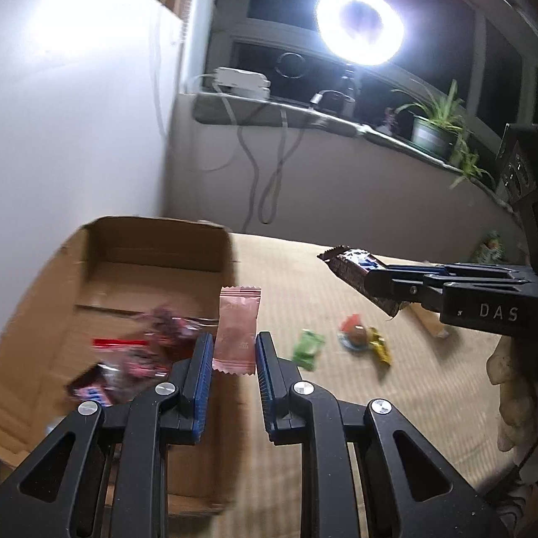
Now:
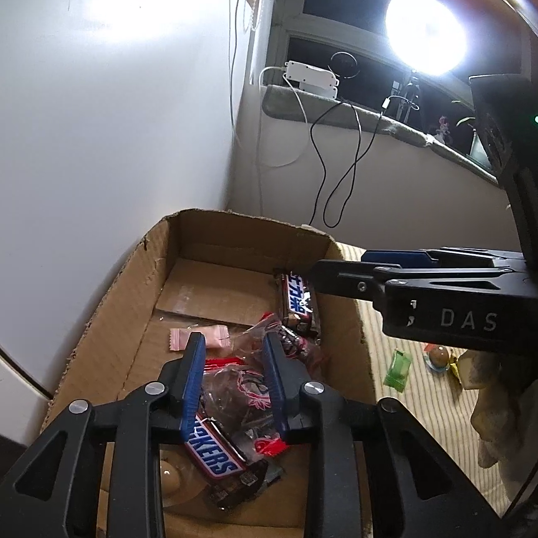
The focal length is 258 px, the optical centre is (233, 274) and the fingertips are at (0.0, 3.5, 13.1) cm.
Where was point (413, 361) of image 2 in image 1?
[325, 341]
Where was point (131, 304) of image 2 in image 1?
[54, 301]
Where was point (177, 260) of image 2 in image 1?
[99, 262]
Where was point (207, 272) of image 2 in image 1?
[125, 271]
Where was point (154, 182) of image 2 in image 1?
[75, 195]
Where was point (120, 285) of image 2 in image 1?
[42, 285]
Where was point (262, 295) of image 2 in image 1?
[174, 288]
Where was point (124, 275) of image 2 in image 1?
[46, 276]
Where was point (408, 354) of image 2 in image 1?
[319, 334]
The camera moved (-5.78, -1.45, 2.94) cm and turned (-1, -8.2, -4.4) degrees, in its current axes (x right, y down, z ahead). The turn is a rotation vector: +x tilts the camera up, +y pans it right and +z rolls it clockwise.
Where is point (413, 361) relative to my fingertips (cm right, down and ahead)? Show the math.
Same point in image 1: (325, 341)
Lens distortion: too large to triangulate
Depth ≈ 20.7 cm
Right of the camera ≈ 18.6 cm
Down from the camera ≈ 9.0 cm
From the fingertips = (right, down, depth) − fingertips = (18.6, 9.0, 20.7) − (0.0, 3.5, 13.1) = (18.6, 5.5, 7.6) cm
Would closing now pinch that exact spot? no
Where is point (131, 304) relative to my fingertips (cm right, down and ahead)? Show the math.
Same point in image 1: (54, 301)
Lens distortion: too large to triangulate
Depth ≈ 18.5 cm
Right of the camera ≈ -7.7 cm
Down from the camera ≈ 2.3 cm
From the fingertips = (right, down, depth) − fingertips = (-7.7, 2.3, 18.5) − (0.0, 3.5, 13.1) = (-7.7, -1.2, 5.4) cm
Would closing now pinch that exact spot? no
